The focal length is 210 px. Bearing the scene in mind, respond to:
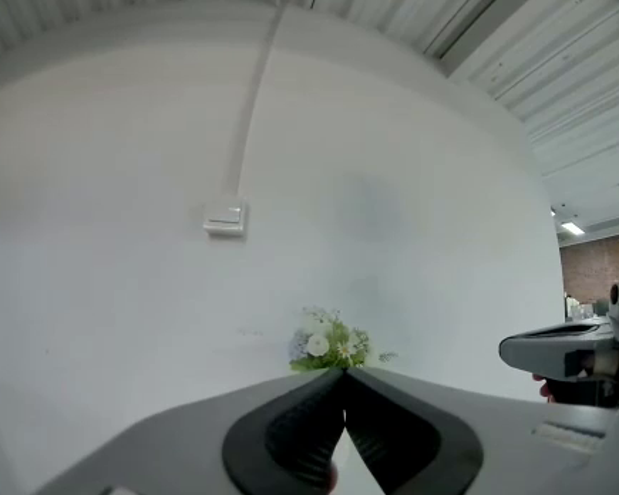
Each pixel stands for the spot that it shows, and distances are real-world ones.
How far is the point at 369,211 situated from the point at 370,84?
0.59 meters

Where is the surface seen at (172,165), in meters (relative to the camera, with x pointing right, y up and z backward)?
(-0.358, 0.215, -0.512)

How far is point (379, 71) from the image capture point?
2.601 feet

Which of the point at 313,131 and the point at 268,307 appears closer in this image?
the point at 268,307

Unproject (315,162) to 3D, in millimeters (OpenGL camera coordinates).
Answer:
(13, 243, -600)

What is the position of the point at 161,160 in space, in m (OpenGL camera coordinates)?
(-0.394, 0.234, -0.509)

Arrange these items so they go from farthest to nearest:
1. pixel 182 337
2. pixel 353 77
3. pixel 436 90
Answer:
pixel 436 90, pixel 353 77, pixel 182 337

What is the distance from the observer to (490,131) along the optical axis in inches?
37.51

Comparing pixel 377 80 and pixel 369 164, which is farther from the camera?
pixel 377 80

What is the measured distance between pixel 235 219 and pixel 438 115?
3.305ft

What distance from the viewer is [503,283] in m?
0.68

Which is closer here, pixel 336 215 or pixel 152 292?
pixel 152 292

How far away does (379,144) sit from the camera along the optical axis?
2.213 ft

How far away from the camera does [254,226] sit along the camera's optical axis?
52.2cm

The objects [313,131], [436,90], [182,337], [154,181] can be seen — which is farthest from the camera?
[436,90]

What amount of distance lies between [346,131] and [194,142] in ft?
1.49

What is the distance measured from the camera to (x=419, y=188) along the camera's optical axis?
672 millimetres

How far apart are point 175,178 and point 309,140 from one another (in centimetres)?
38.1

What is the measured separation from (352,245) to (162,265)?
468 mm

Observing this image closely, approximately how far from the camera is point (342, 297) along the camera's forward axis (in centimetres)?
52.7

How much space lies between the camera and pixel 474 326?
600 mm

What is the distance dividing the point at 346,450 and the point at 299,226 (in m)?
0.53

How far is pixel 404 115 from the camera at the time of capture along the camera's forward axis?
0.75m
